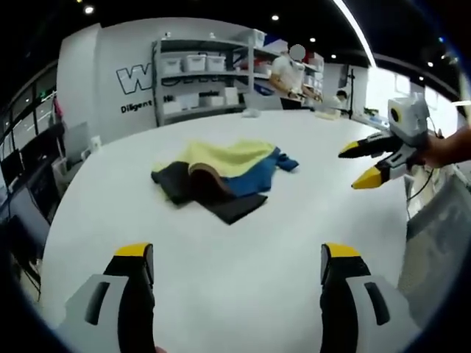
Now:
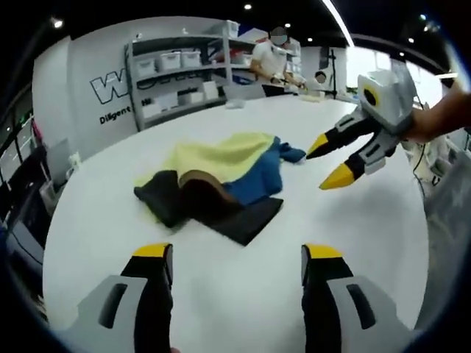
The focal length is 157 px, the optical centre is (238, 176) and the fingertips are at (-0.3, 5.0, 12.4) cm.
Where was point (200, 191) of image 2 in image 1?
[204, 180]
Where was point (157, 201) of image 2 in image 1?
[170, 184]
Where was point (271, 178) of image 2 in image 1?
[264, 179]
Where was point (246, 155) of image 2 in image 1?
[247, 159]
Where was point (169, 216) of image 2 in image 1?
[177, 195]
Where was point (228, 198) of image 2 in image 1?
[224, 188]
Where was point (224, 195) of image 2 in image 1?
[221, 186]
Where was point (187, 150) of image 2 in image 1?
[199, 147]
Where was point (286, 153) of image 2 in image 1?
[282, 162]
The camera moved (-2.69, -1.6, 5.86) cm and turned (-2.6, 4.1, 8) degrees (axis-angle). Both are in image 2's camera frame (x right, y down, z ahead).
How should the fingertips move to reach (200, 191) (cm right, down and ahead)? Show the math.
Same point in image 1: (204, 180)
Lens distortion: small
Corrected for the turn = (204, 180) rotated by (2.6, -4.1, -8) degrees = (193, 178)
Disparity in y = 178 - 191 = -13 px
Pixels from centre = 178 - 176 = 2 px
Depth = (focal length * move down - pixels from centre * move ahead) / disparity = (157 * (-1.6) - 2 * 5.86) / (-13) = (-251.2 - 11.72) / (-13) = -262.92 / (-13) = 20.2 cm
Right of the camera = (x - centre x) * depth / focal length = (200 - 238) * 20.2 / 157 = -4.9 cm
Down from the camera = (y - centre y) * depth / focal length = (191 - 176) * 20.2 / 157 = 1.9 cm
Offset = (right, down, depth) - fingertips = (-4.9, 1.9, 20.2) - (-0.3, 5.0, 12.4) = (-4.6, -3.1, 7.8) cm
If I closed now, would that point be between the fingertips? no
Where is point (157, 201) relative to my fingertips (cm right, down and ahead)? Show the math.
Same point in image 1: (170, 184)
Lens distortion: too large to triangulate
Depth by eye ≈ 19.8 cm
Right of the camera ≈ -11.4 cm
Down from the camera ≈ 3.6 cm
Offset = (right, down, depth) - fingertips = (-11.4, 3.6, 19.8) - (-0.3, 5.0, 12.4) = (-11.1, -1.4, 7.4) cm
If I closed now, would that point be between the fingertips? no
